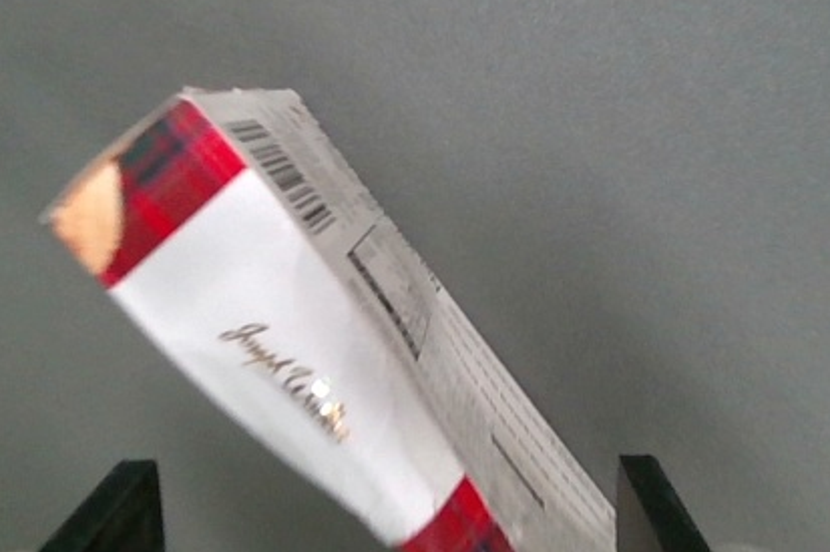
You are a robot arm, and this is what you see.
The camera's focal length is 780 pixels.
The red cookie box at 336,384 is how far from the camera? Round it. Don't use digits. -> fifteen centimetres
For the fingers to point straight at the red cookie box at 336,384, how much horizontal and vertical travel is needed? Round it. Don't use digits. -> one centimetre to the left, two centimetres up
